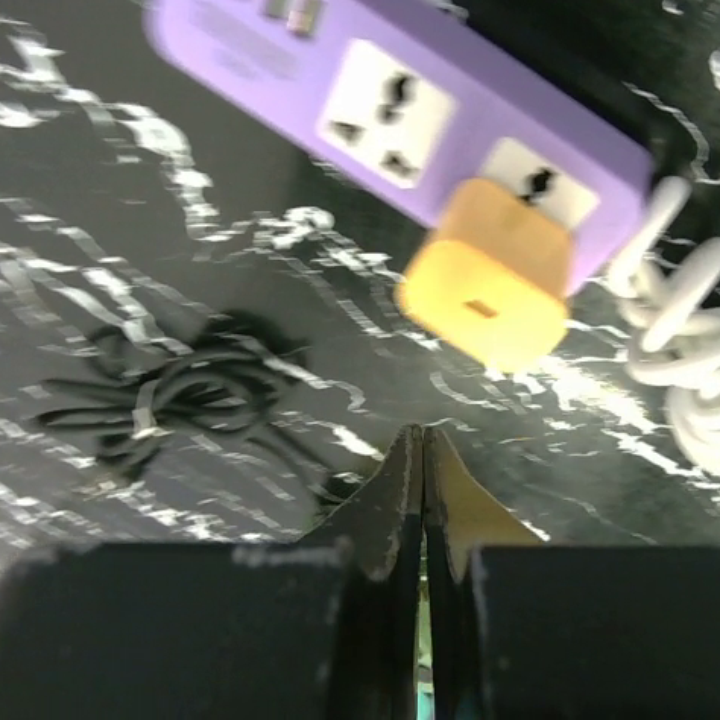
Sliding the purple power strip over to the yellow block plug would move it in the image in this vertical direction: down.
The horizontal direction the purple power strip must move in the image to reach the yellow block plug is right.
